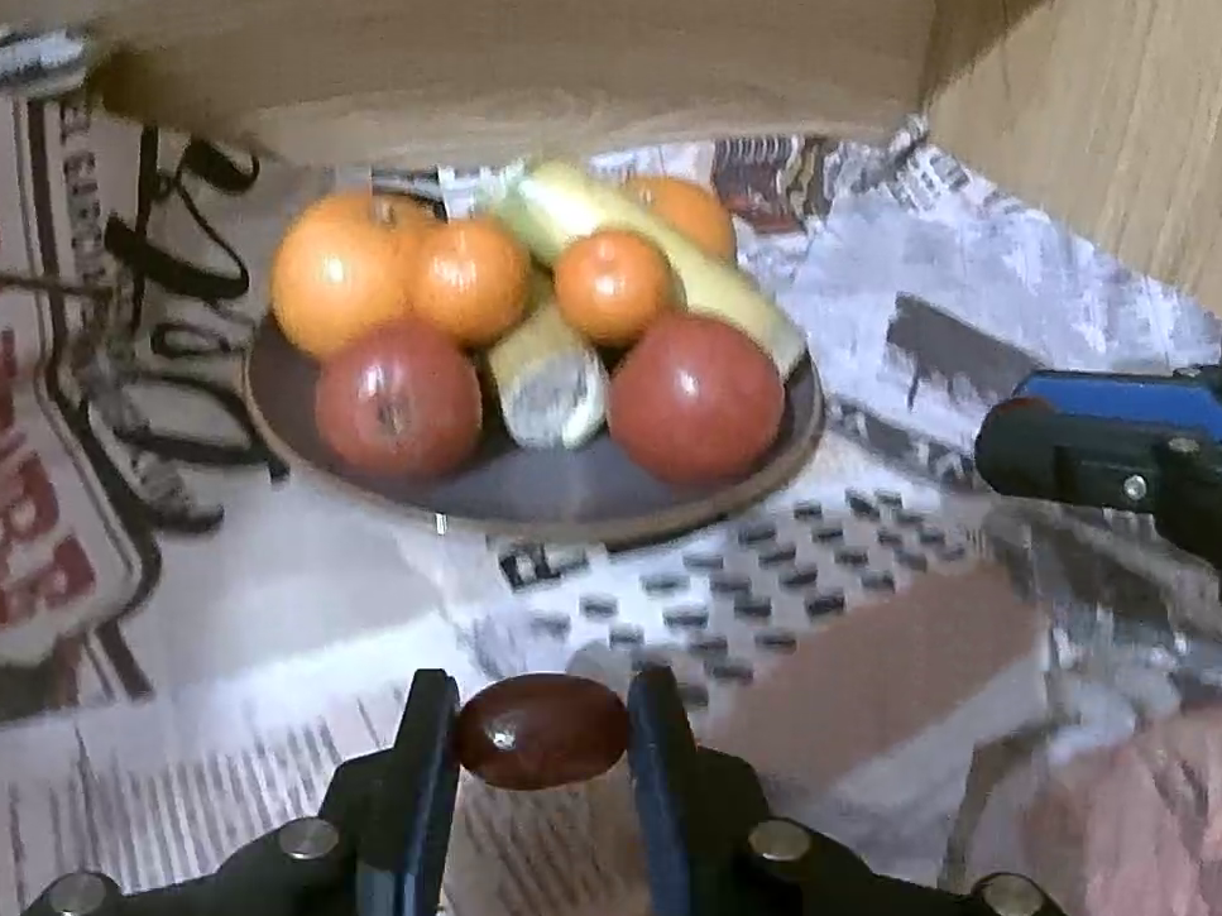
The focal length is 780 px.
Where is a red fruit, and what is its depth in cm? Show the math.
Position in the image: (402, 396)
Endpoints: (316, 397), (480, 397)
Apparent size = 480 - 316 = 164 px
Physical size ≈ 4.5 cm
Distance from the camera = focal length * physical size / apparent size = 780 * 4.5 / 164 = 21.4 cm
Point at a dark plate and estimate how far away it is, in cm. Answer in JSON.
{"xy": [592, 493], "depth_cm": 21.9}
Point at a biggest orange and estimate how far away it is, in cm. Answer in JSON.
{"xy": [345, 259], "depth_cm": 22.7}
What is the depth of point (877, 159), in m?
0.46
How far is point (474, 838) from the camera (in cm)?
14.8
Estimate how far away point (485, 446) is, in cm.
23.6
